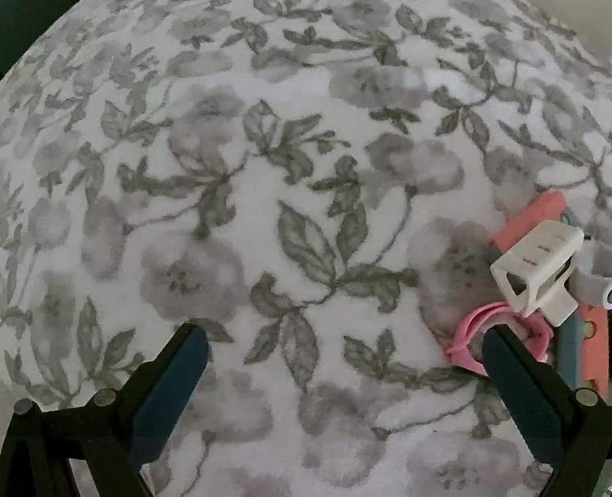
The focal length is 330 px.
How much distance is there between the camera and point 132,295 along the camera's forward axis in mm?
200

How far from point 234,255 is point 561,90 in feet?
1.054

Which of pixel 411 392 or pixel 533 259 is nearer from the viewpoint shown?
pixel 533 259

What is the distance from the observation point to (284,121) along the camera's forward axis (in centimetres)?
22.3

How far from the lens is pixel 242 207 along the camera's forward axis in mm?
210

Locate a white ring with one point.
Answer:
(607, 278)

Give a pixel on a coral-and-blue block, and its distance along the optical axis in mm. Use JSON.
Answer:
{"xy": [588, 348], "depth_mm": 142}

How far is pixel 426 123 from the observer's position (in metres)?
0.218

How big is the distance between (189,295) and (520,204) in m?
0.227

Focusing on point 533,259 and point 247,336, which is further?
point 247,336

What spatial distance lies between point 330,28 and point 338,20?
0.050 ft

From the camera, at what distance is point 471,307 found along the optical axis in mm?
179

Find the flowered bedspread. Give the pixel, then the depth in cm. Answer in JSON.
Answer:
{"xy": [247, 164], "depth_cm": 21.9}

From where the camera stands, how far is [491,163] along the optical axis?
0.670 ft

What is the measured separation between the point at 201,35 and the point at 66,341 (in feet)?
0.980

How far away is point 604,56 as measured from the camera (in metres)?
0.232

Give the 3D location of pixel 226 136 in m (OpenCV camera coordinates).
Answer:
(-0.059, -0.080, 0.227)

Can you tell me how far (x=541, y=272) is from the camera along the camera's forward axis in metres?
0.134

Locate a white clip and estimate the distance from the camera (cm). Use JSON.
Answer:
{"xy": [537, 264], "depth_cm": 13.5}

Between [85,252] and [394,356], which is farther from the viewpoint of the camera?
[85,252]

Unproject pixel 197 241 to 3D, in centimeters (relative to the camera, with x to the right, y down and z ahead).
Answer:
(-7.0, -0.4, 20.6)
